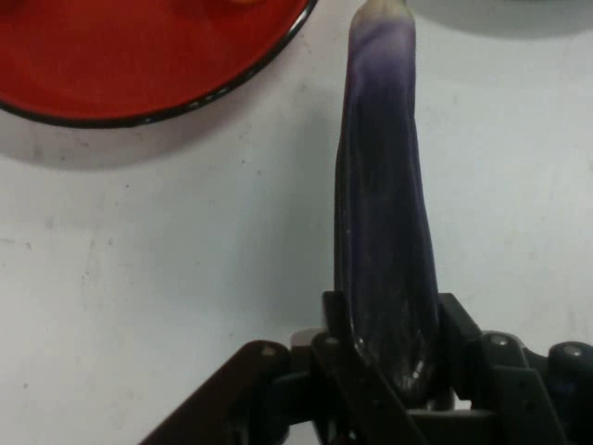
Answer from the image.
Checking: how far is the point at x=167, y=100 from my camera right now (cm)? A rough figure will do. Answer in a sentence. Looking through the camera, the point at x=167, y=100 is about 29 centimeters away.
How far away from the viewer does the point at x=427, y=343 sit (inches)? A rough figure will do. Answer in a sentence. The estimated depth of the point at x=427, y=343 from the camera is 6 inches.
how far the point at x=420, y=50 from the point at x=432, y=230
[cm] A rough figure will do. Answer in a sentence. The direct distance between the point at x=420, y=50 and the point at x=432, y=230 works out to 10 centimeters.
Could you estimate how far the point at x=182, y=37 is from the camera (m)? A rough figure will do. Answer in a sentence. From the lens, the point at x=182, y=37 is about 0.33 meters away.
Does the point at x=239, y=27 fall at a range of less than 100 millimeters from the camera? no
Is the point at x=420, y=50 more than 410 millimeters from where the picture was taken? no
